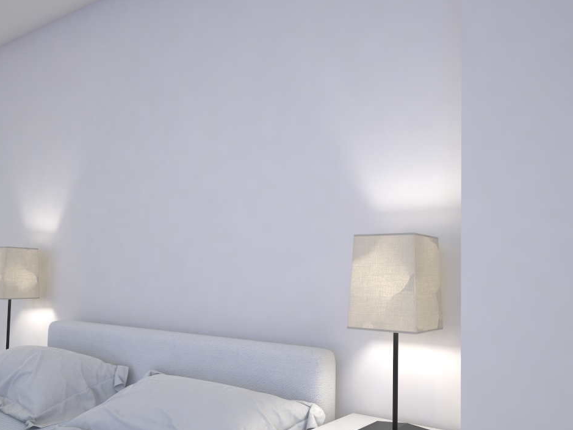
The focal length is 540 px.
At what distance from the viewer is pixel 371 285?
1527 millimetres

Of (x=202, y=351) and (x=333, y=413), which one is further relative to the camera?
(x=202, y=351)

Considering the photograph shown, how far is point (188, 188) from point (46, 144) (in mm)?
1217

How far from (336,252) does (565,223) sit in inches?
32.5

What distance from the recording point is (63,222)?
292 centimetres

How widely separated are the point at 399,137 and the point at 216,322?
1.04 meters

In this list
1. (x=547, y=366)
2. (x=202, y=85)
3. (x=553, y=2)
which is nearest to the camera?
(x=547, y=366)

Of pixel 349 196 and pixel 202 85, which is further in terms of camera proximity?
pixel 202 85

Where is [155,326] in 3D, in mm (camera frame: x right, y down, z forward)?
(-593, 504, 2417)

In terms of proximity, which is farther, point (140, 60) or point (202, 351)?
point (140, 60)

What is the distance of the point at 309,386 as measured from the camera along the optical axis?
1724mm

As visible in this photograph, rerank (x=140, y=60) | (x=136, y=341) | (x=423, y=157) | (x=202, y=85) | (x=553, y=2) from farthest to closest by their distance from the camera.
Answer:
(x=140, y=60) > (x=202, y=85) > (x=136, y=341) > (x=423, y=157) > (x=553, y=2)

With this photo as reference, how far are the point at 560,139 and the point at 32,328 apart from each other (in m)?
2.83

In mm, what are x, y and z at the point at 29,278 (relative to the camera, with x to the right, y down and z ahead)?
(-1376, 339, 2854)

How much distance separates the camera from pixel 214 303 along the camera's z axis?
87.6 inches

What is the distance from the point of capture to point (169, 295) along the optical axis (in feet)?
7.82

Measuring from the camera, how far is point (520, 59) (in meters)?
1.33

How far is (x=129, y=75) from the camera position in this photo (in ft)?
8.86

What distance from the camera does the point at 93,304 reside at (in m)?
2.70

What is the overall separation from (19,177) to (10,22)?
894 mm

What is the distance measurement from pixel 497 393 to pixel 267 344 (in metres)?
0.83

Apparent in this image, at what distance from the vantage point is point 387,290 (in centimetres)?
150

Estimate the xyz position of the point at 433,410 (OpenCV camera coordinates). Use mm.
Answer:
(457, 608, 1653)
